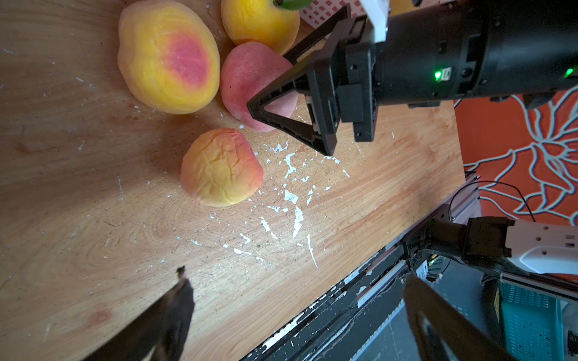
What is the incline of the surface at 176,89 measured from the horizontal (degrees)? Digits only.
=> 39
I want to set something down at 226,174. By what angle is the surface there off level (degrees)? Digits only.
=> 12
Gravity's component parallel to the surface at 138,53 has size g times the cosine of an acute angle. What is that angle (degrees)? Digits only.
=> 45
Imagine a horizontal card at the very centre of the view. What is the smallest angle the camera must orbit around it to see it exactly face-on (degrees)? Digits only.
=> 30
